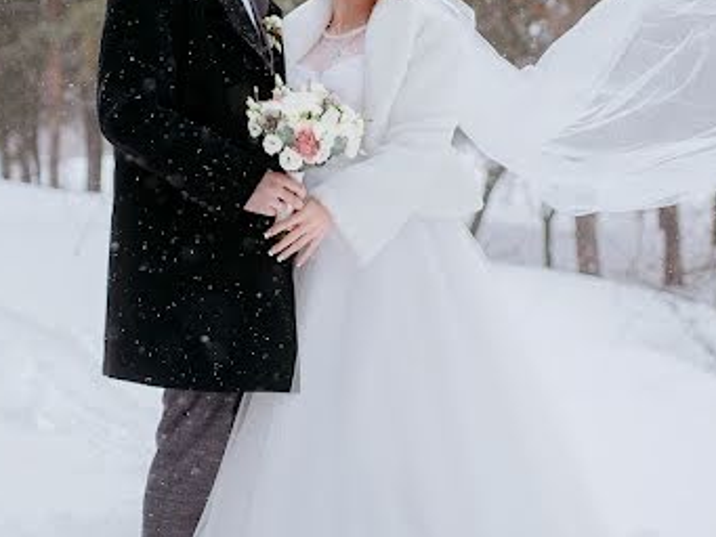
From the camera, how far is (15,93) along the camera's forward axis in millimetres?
25544

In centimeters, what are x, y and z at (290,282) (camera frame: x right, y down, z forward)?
(-19, 3, 283)

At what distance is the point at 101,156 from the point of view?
21693 mm

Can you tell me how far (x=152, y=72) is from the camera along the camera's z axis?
2649mm

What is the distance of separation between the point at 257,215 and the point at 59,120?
74.8 ft

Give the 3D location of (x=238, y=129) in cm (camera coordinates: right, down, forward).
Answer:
(-34, -40, 277)

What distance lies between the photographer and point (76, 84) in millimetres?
22716

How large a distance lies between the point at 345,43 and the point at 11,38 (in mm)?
22363

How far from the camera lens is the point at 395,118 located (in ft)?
9.54

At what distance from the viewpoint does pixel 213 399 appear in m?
2.86

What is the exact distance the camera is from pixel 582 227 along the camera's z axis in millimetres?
14347

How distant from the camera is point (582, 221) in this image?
14670mm

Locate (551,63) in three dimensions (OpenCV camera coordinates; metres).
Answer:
(0.66, -0.70, 3.27)

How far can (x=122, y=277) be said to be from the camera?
2.75m
